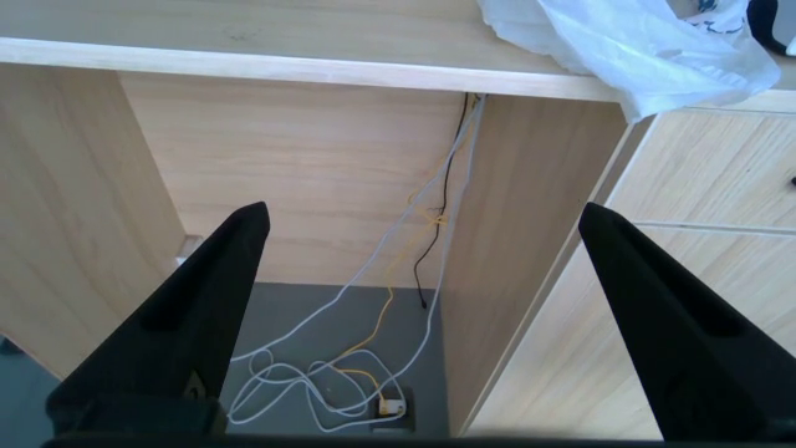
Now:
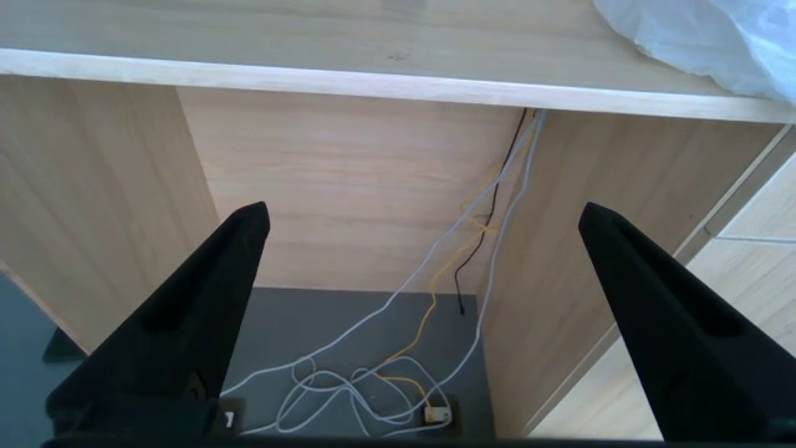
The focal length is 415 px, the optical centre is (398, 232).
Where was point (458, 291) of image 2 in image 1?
[418, 285]
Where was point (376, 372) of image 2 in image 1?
[333, 365]
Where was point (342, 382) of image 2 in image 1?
[298, 375]
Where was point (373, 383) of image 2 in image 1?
[330, 376]
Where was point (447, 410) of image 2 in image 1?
[401, 402]
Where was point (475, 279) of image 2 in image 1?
[434, 273]
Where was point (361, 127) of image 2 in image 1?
[305, 119]
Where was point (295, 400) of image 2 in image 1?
[250, 392]
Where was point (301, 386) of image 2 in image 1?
[257, 378]
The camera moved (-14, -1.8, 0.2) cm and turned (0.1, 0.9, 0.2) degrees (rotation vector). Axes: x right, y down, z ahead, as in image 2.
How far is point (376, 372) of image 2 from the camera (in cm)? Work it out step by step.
Same point in image 1: (333, 365)
Lens distortion: small
Corrected for the turn = (333, 365) rotated by (-0.1, -0.9, -0.2) degrees = (327, 366)
Disparity in x = 327 - 376 = -49 px
Pixels from centre = 327 - 398 = -71 px
Depth = (focal length × move right - pixels from centre × move ahead) / disparity = (415 × (-14) - (-71) × 0.2) / (-49) = (-5810 - (-14.2)) / (-49) = -5795.8 / (-49) = 118.3 cm
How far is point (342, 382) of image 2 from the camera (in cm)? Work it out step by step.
Same point in image 1: (298, 375)
Lens distortion: small
Corrected for the turn = (298, 375) rotated by (-0.1, -0.9, -0.2) degrees = (292, 377)
Disparity in x = 292 - 342 = -50 px
Pixels from centre = 292 - 398 = -106 px
Depth = (focal length × move right - pixels from centre × move ahead) / disparity = (415 × (-14) - (-106) × 0.2) / (-50) = (-5810 - (-21.2)) / (-50) = -5788.8 / (-50) = 115.8 cm
